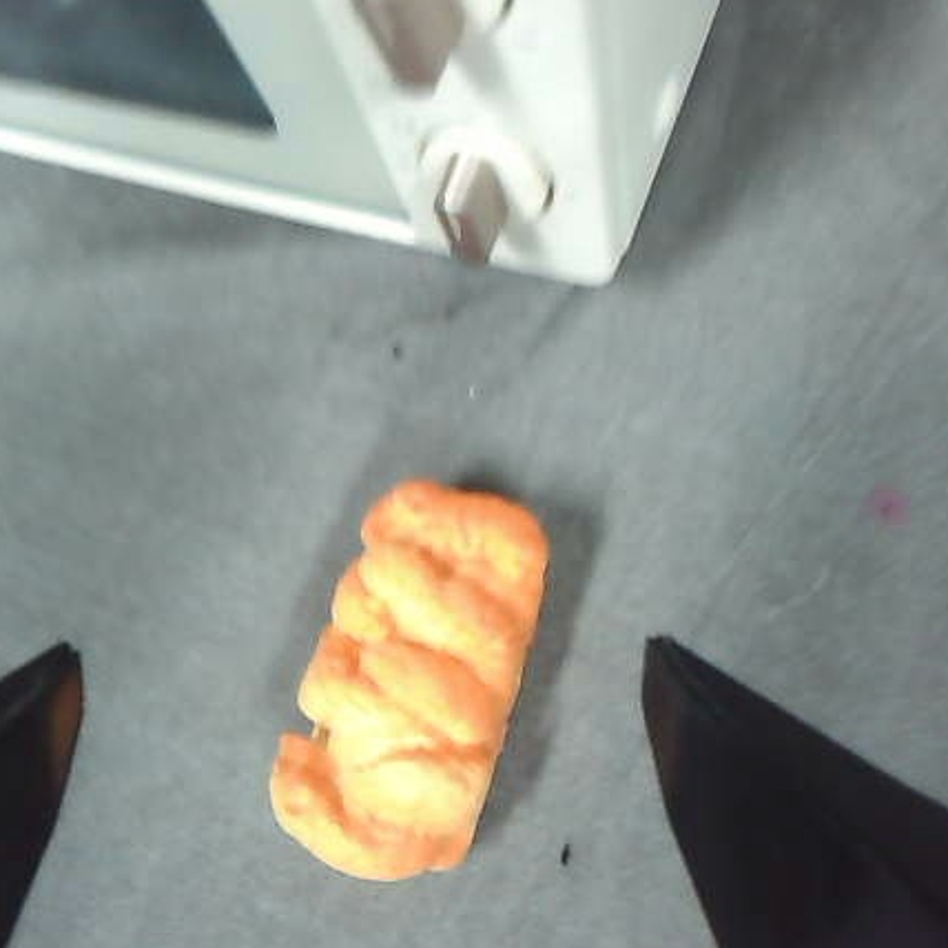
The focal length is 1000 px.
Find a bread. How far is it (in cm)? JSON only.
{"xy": [410, 685], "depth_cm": 26.5}
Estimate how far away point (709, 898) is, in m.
0.105
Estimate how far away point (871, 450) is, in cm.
29.1
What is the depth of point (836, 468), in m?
0.292
